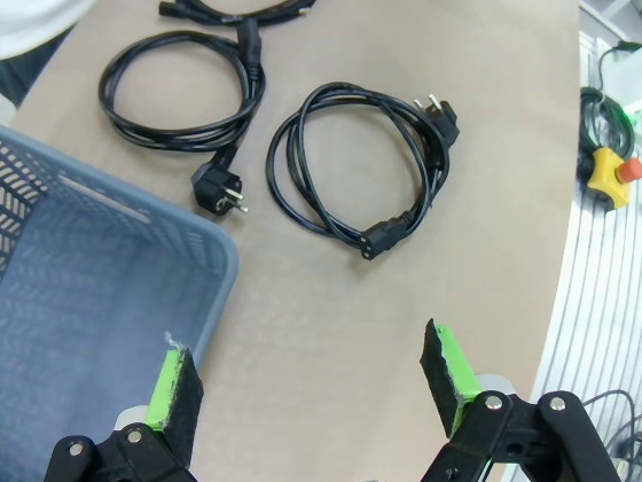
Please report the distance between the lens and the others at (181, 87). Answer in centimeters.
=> 37.0 cm
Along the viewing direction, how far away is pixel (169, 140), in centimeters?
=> 34.1 cm
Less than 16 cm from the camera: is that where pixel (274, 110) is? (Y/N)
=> N
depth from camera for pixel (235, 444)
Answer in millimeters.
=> 315 mm
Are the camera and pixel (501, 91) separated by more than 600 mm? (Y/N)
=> N
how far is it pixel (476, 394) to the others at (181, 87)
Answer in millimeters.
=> 374 mm
